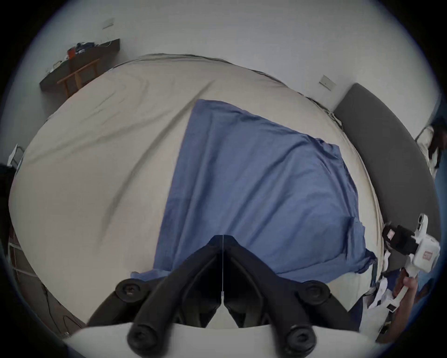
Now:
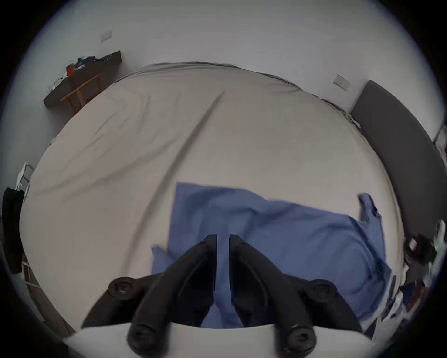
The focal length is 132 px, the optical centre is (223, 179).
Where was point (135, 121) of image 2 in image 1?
[135, 98]
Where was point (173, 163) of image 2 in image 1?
[167, 126]
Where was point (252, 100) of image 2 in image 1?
[237, 89]
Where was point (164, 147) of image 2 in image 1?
[159, 116]
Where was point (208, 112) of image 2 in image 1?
[198, 95]
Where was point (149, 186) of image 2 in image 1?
[146, 141]
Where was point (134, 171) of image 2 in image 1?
[134, 131]
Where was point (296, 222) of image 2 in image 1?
[266, 177]
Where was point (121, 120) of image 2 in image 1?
[122, 96]
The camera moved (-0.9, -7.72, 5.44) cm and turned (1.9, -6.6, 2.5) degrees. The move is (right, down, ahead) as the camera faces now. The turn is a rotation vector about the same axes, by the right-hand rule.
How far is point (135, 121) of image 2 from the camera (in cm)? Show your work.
Match in image 1: (135, 98)
Lens distortion: too large to triangulate
Depth ≈ 29.5 cm
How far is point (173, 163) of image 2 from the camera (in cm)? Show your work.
Match in image 1: (167, 126)
Lens distortion: too large to triangulate
Depth ≈ 23.7 cm
